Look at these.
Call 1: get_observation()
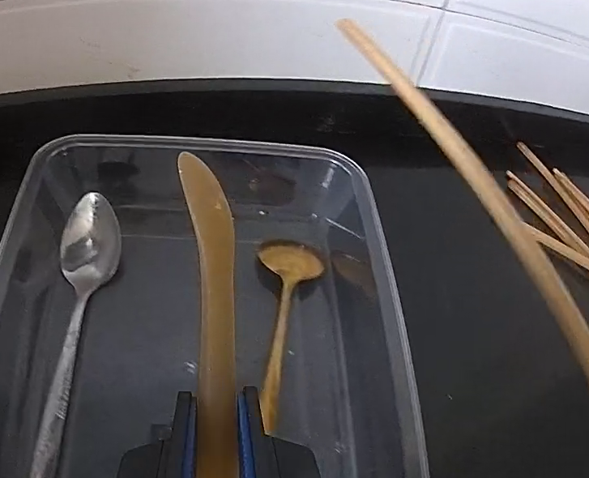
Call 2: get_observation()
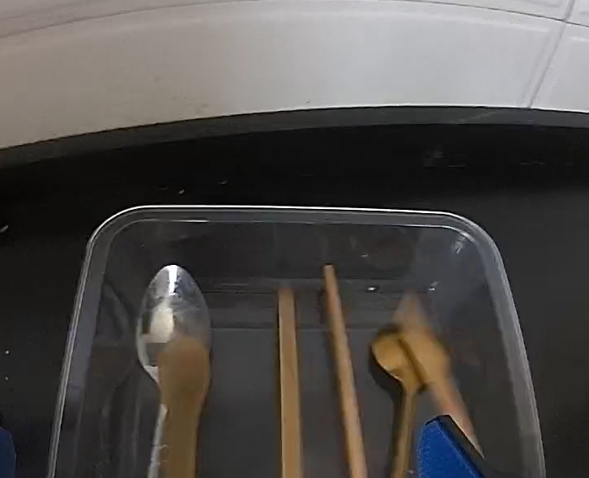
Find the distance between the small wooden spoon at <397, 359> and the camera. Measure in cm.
24.3 cm.
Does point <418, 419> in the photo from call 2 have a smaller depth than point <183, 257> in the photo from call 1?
Yes.
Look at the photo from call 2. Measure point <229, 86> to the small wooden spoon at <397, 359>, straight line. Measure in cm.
18.2 cm.
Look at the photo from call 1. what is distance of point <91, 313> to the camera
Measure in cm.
27.6 cm.
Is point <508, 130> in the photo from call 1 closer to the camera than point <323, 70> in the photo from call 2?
No.
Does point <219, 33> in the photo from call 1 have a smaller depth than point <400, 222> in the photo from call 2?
No.
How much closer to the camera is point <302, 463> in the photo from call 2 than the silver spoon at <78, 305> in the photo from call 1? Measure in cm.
6.5 cm.
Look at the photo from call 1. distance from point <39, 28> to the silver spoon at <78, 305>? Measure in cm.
18.6 cm.
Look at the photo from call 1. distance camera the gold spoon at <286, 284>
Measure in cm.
31.2 cm.
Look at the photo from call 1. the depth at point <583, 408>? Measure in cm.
31.3 cm.
